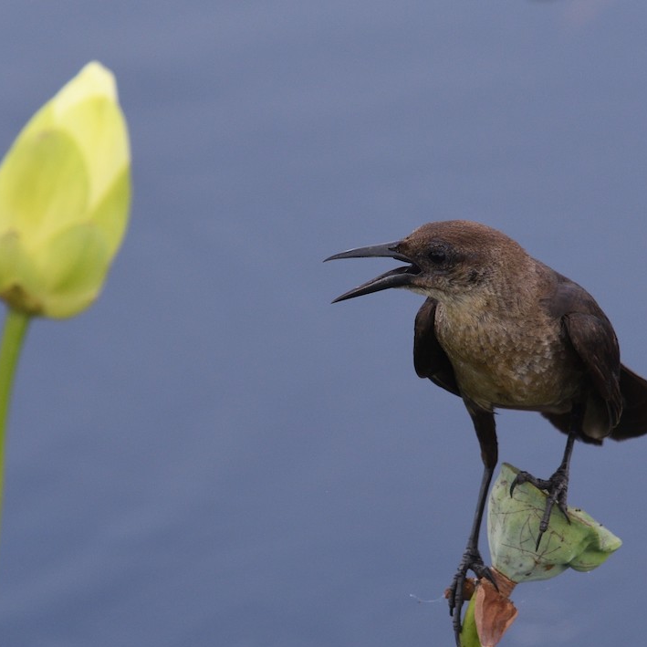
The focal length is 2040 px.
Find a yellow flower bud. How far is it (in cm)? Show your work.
Position in the image: (57, 202)
Endpoints: (20, 308), (101, 66)
Size in the image = √((101 − 20)² + (308 − 66)²) = 255 px
True size ≈ 10.0 cm
Depth = focal length × true size ÷ size in the image = 2040 × 10.0 ÷ 255 = 80.0 cm
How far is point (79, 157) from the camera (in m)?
0.79
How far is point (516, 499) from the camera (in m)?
1.10
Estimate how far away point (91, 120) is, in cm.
80.2
